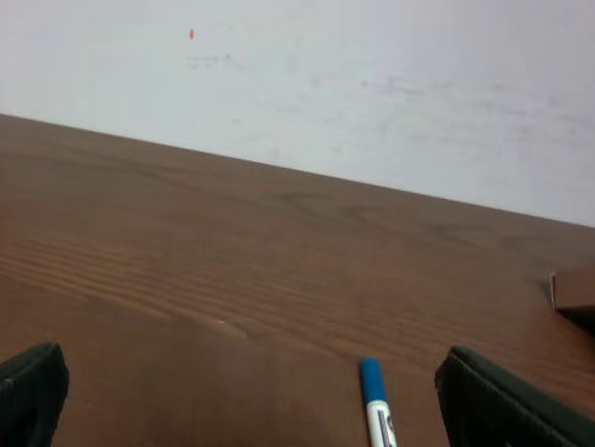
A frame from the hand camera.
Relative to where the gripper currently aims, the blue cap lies 8.7 centimetres to the right and 15.4 centimetres down.
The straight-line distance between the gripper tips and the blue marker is 20.5 centimetres.
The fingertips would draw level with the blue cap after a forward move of 12.7 centimetres.
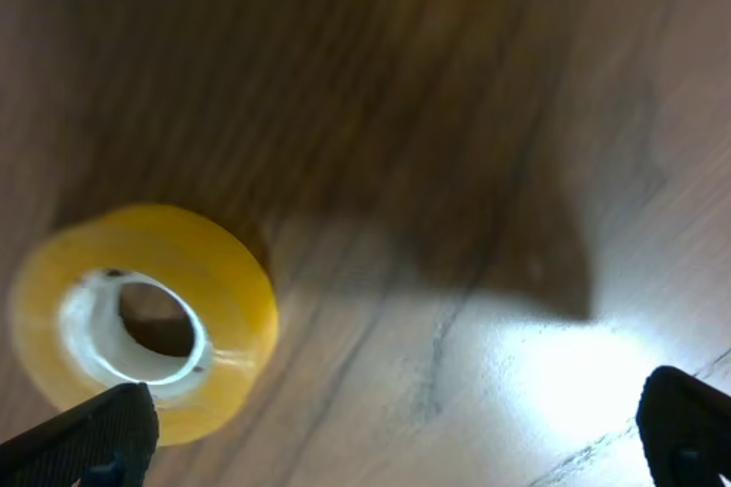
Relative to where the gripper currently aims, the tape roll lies 4.7 centimetres to the left and 3.1 centimetres up.
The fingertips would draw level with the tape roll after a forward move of 1.6 centimetres.
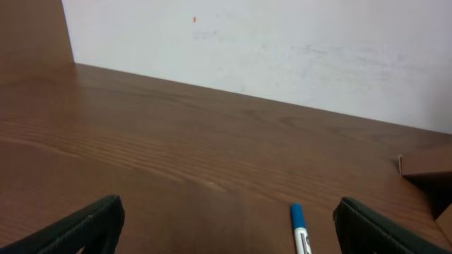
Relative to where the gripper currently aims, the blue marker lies 8.4 centimetres to the right and 15.5 centimetres down.
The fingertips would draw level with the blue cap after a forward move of 12.7 centimetres.
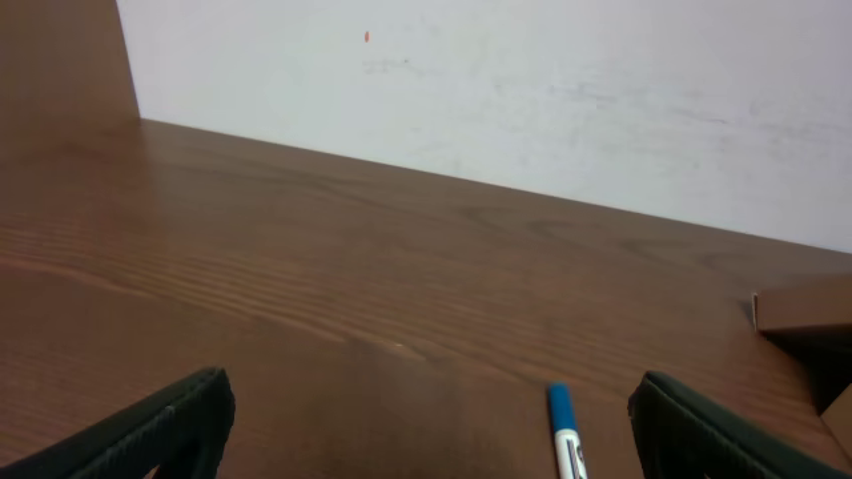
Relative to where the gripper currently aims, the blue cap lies 8.7 centimetres to the right and 15.4 centimetres down.
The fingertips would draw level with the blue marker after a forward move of 10.4 centimetres.
